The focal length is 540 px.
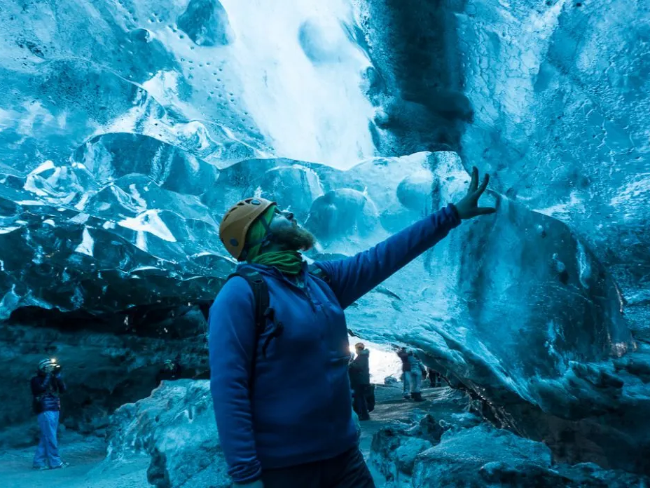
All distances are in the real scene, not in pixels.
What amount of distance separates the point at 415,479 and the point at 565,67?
250cm

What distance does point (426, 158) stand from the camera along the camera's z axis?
392 cm

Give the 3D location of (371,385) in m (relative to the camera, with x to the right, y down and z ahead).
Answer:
(0.86, 2.61, 10.00)

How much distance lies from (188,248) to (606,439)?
4.24 metres

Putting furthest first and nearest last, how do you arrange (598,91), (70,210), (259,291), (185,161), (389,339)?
(389,339)
(70,210)
(185,161)
(598,91)
(259,291)

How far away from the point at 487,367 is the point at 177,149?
3.44 meters

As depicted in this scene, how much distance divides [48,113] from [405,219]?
275 centimetres

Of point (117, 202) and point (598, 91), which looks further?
point (117, 202)

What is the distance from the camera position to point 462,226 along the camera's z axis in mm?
4191

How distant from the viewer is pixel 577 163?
3.05 m

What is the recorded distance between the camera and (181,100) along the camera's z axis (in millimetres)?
3564

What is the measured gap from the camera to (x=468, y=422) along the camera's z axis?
20.1ft

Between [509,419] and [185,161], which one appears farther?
[509,419]

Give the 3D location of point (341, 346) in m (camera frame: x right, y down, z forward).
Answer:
(0.05, 0.31, 1.65)

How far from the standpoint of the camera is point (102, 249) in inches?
256

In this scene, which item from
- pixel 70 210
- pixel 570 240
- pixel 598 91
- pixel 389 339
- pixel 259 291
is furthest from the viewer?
pixel 389 339

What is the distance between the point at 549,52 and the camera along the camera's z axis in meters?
2.73

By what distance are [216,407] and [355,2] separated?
7.84ft

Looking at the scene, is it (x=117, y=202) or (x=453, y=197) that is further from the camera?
(x=117, y=202)

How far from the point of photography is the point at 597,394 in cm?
389

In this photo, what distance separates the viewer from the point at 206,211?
489 centimetres

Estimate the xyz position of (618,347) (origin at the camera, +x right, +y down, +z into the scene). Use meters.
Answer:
(2.03, 0.71, 3.72)

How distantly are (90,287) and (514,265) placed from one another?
726cm
